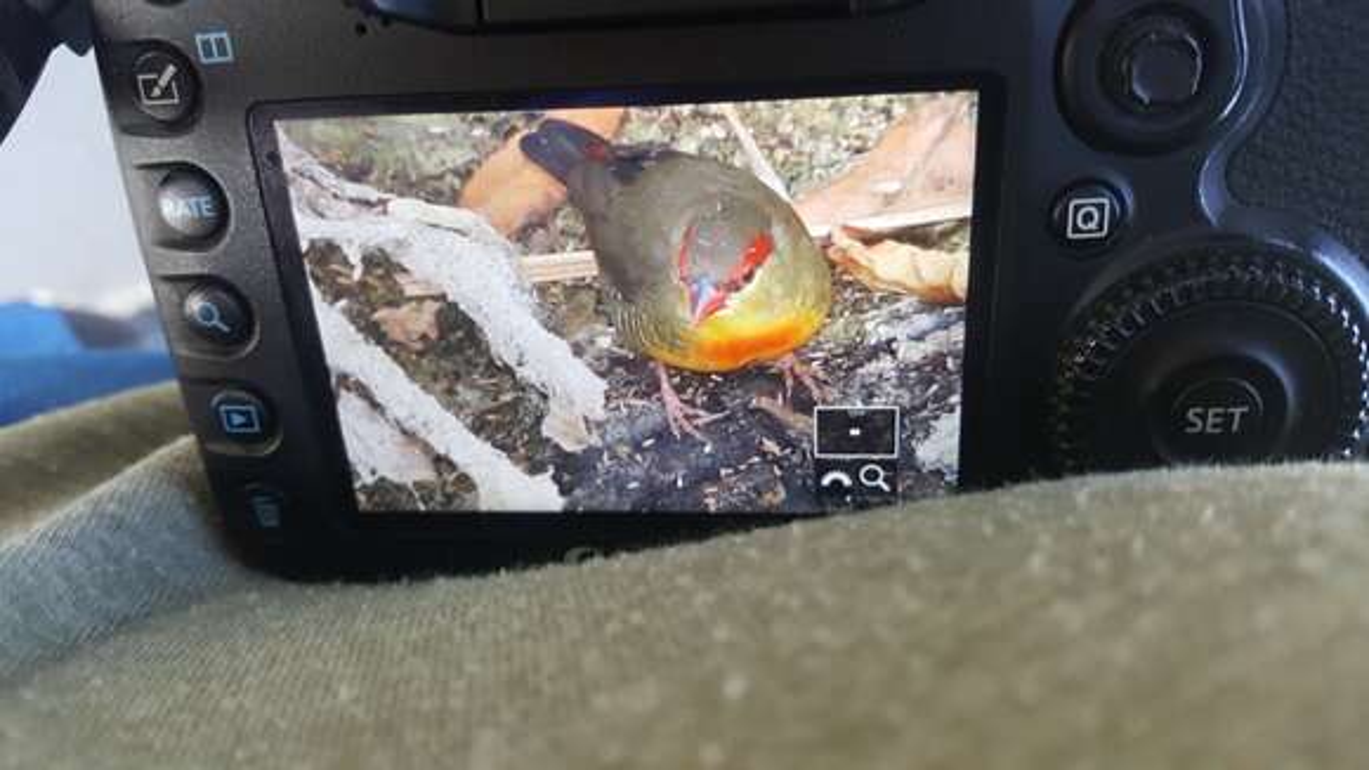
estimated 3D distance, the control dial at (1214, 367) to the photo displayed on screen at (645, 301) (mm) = 57
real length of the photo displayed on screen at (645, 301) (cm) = 6.7
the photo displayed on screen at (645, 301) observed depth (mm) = 201
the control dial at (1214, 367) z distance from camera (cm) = 19.4
